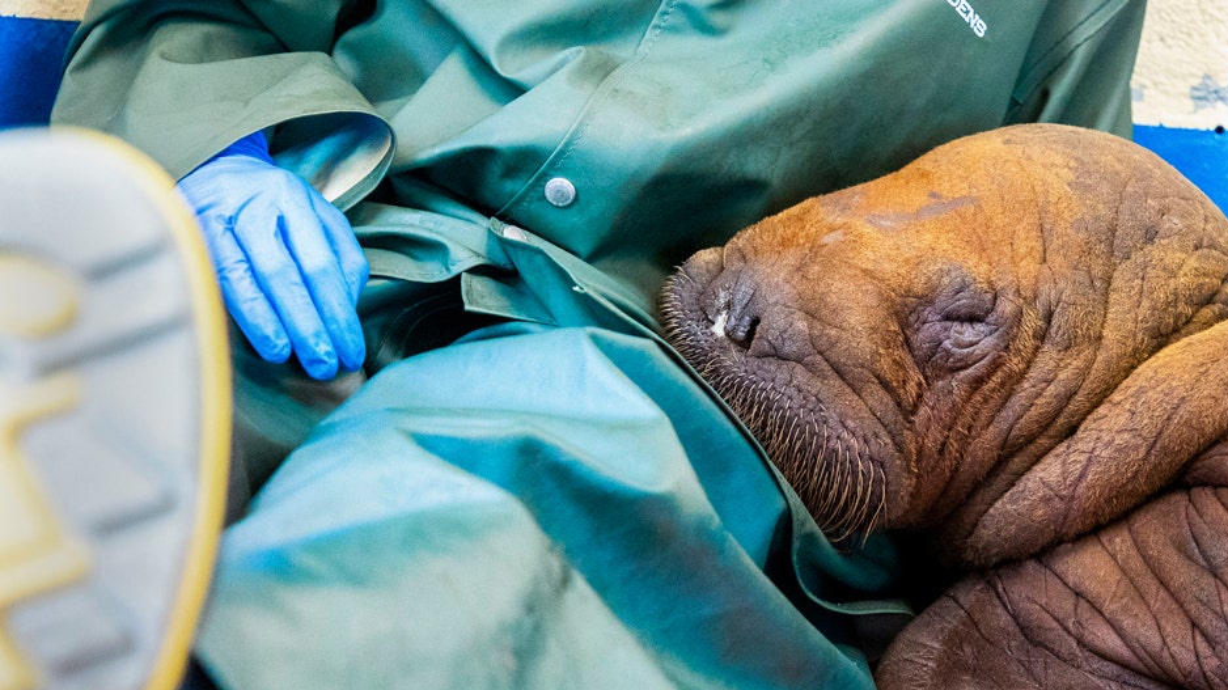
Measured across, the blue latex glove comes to 9 centimeters.
